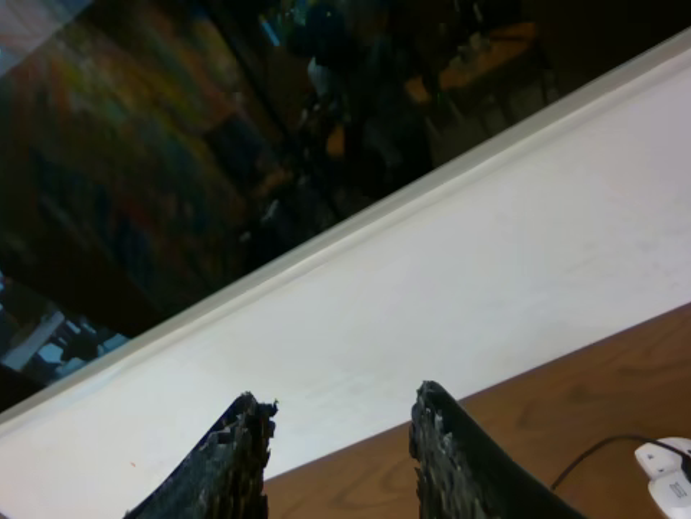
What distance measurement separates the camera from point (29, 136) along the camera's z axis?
2.324 feet

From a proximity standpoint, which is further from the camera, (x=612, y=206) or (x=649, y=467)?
(x=612, y=206)

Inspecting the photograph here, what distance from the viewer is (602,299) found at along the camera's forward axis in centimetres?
74.8

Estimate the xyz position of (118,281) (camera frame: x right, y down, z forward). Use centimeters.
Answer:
(-40.4, 4.0, 81.3)

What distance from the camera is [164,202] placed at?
76.6cm

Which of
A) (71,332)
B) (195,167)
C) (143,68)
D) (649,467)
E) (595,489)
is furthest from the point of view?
(71,332)

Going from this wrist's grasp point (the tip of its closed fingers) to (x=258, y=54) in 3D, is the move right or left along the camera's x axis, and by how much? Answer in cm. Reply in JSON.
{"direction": "left", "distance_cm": 12.4}

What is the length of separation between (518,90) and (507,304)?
0.33 meters

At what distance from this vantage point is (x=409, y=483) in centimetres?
74.7

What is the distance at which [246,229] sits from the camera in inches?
30.97

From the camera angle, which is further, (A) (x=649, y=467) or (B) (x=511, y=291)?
(B) (x=511, y=291)

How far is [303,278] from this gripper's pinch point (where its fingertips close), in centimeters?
62.3

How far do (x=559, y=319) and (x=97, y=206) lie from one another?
0.78 m

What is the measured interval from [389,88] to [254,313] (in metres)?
0.41

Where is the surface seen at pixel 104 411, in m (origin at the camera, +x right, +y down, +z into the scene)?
(-0.436, 0.274, 0.821)

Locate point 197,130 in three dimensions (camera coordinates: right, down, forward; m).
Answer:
(-0.232, -0.203, 0.723)

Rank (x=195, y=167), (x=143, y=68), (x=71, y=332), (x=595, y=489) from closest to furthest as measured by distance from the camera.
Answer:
(x=595, y=489), (x=143, y=68), (x=195, y=167), (x=71, y=332)

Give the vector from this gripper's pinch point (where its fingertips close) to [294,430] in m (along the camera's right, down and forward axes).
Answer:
(-0.089, 0.277, 0.755)

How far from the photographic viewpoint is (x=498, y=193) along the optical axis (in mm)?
665

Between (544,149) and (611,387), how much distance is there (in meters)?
0.37

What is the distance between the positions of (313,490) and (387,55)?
0.74 m

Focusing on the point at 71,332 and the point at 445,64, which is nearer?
the point at 445,64

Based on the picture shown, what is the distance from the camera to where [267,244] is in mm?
797

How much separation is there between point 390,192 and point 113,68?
46.3 cm

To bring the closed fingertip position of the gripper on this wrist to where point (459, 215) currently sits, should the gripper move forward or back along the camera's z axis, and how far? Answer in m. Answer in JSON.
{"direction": "forward", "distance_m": 0.582}

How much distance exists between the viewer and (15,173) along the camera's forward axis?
2.394ft

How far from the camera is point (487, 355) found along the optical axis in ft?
2.58
